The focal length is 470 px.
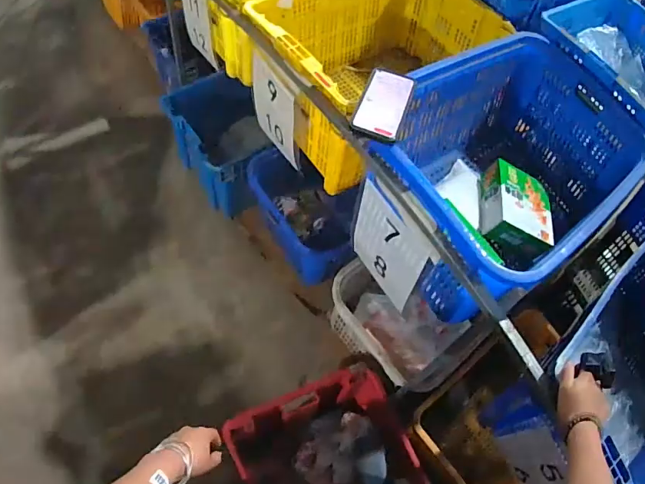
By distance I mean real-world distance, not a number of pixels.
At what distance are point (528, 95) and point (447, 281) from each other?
22.88 inches

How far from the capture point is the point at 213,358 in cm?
145.3

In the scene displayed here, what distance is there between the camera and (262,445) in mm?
1176

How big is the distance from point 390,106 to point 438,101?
22.0cm

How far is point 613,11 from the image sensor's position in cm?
110.4

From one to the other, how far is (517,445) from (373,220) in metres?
0.53

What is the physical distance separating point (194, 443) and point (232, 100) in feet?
4.37

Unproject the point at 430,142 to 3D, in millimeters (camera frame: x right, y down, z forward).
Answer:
(245, -211, 1019)

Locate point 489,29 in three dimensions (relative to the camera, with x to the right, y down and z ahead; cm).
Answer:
(44.4, -50.5, 105.1)

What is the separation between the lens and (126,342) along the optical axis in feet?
4.64

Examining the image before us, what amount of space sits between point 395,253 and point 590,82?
64.1 cm

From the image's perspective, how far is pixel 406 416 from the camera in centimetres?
115.1

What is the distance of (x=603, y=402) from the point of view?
0.57 m

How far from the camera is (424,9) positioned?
1196mm

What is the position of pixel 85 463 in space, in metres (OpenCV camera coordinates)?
(-0.673, 0.702, 1.198)

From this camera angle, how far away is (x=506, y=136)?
3.815ft

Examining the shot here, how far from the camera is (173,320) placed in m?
1.49
